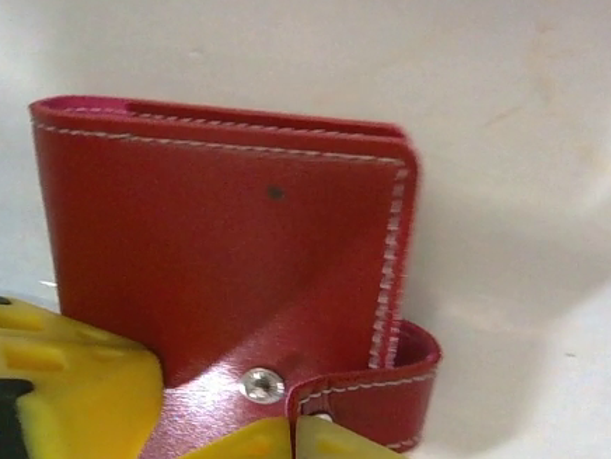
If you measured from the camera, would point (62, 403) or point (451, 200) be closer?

point (62, 403)

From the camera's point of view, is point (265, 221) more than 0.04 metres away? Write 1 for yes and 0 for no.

1

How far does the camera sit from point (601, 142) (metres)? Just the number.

0.099

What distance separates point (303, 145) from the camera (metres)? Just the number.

0.094

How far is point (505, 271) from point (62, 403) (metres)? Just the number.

0.085

